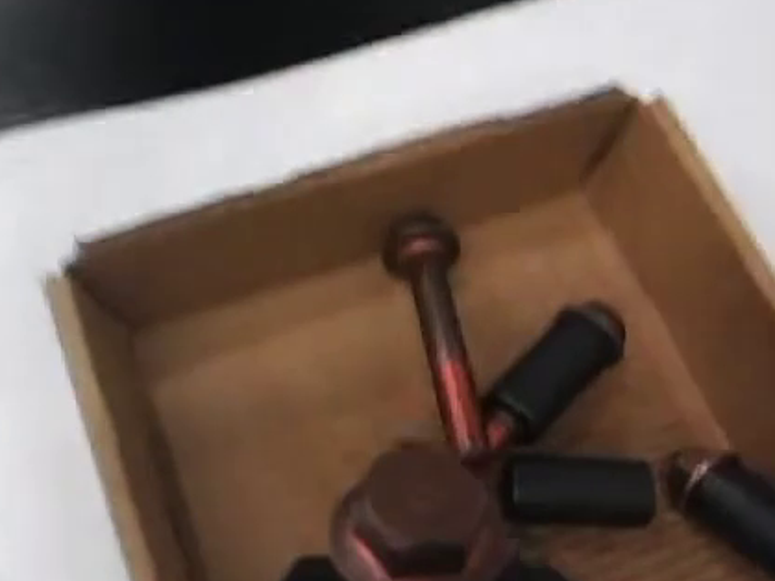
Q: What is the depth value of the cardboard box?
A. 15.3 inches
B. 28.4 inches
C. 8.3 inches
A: C
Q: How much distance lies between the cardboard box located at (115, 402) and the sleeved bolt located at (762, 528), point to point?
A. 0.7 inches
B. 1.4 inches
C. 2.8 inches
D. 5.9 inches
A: D
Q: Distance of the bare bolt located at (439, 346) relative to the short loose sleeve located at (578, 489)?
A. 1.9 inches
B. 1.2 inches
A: A
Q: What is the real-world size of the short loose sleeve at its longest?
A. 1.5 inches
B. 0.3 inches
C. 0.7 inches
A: A
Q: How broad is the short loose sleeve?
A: 0.7 inches.
